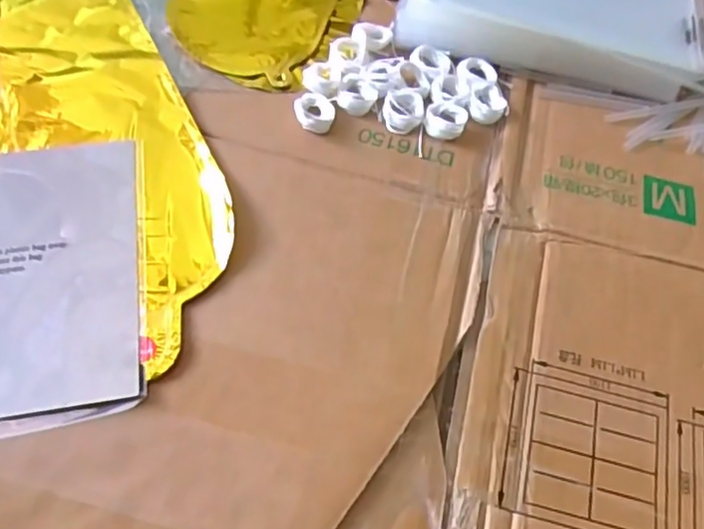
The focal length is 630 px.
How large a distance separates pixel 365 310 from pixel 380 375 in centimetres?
3.8

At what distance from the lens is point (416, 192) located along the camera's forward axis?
0.397 metres

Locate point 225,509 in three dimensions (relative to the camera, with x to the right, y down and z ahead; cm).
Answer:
(-5.9, 11.4, 29.5)

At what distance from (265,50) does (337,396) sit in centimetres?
26.2

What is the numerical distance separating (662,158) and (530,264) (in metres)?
0.136

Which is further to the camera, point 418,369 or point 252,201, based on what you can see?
point 252,201

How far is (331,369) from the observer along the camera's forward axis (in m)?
0.329

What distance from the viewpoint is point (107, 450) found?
30.6 cm

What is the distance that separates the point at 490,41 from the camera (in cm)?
45.6

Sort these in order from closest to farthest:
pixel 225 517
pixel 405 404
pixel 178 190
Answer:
pixel 225 517 → pixel 405 404 → pixel 178 190

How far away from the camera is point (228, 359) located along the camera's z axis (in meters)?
0.330

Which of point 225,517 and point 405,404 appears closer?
point 225,517

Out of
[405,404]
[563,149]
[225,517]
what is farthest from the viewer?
[563,149]

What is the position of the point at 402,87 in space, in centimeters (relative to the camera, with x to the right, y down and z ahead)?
(3.5, -12.2, 43.7)

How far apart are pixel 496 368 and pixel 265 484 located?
0.440 feet

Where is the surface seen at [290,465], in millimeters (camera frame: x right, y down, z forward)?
(-30, 97, 307)

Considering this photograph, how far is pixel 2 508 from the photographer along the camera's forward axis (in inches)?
11.47

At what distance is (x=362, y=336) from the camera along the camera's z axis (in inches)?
13.38

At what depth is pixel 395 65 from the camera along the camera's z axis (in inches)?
17.40

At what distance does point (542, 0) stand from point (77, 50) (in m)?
0.346

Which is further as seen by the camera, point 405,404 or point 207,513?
point 405,404

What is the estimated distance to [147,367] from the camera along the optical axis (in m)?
0.324

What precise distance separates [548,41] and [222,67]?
0.754 ft
